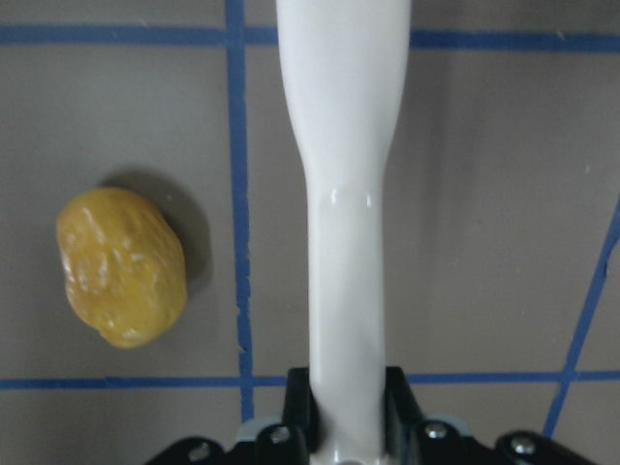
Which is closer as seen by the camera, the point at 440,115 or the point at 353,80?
the point at 353,80

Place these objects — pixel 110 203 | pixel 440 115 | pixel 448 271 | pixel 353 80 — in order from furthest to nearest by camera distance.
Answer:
pixel 448 271 > pixel 440 115 > pixel 110 203 > pixel 353 80

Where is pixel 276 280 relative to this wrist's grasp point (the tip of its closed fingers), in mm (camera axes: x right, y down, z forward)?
(-35, -27, 140)

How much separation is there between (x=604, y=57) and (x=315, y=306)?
0.228 m

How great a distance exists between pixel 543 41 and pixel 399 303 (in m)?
0.180

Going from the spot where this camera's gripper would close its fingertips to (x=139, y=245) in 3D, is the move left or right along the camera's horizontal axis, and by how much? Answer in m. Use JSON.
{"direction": "left", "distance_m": 0.104}

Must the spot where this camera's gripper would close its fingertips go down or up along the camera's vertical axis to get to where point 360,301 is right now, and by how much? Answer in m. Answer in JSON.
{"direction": "up", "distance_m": 0.037}

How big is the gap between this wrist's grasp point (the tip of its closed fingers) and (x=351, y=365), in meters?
0.026

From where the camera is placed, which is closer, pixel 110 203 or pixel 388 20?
pixel 388 20

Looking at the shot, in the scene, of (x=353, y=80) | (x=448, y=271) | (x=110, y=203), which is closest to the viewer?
(x=353, y=80)

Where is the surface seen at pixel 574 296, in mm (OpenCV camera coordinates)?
(185, 44, 315)

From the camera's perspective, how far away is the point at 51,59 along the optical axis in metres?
0.238

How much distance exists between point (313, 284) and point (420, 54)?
0.536ft

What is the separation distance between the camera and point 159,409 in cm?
34.3

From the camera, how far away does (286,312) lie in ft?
1.021

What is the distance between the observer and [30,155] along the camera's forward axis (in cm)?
26.0

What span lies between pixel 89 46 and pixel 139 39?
27 mm

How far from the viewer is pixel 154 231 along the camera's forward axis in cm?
24.6

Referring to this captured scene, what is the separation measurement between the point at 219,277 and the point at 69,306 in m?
0.105

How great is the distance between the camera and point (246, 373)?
0.332 meters

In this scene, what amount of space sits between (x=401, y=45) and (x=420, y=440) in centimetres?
11.4

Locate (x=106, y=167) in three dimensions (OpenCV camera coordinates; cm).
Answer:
(-12.1, -3.9, 26.5)

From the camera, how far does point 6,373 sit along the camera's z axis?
32.3 centimetres

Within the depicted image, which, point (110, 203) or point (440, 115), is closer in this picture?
point (110, 203)

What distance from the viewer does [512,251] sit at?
0.978 feet

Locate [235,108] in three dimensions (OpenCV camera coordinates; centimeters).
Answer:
(-4.2, -7.0, 25.3)

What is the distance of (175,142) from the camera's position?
0.853ft
